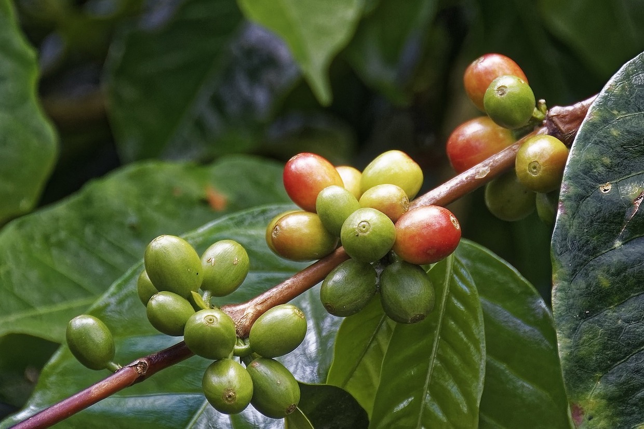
Q1. How far should the jaws open to grab the fruit stalk at 306,276? In millimetres, please. Number only.
A1. 4

Q2. Need depth of the green coffee cherry at 406,292 from the camera. In millimetres, please. Number only.
A2. 207

Q3. Can the hand, opened 80 mm, get around the green leaf at 183,377? (Y/N)
A3. Y.

Q4. width of the green coffee cherry at 406,292? In millimetres, please. Number only.
A4. 11

Q5. How far away from the viewer does the ripening coffee cherry at 426,235 sit? In millimetres, please. Number only.
A5. 203

Q6. What's the actual width across the coffee cherry cluster at 364,233? In millimetres, please. Number only.
A6. 42

